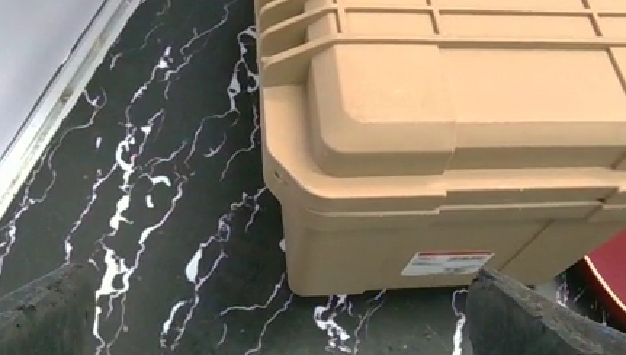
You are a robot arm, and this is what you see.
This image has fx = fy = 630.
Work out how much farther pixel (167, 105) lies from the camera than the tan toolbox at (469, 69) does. Approx. 233 millimetres.
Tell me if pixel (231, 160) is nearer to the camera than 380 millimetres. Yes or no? No.
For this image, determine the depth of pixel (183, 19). Approx. 583 millimetres.
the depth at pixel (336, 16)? Approx. 305 millimetres.
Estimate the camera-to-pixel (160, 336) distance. Approx. 427 millimetres.
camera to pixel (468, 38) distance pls Approx. 304 millimetres.
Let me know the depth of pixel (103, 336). Approx. 422 millimetres.
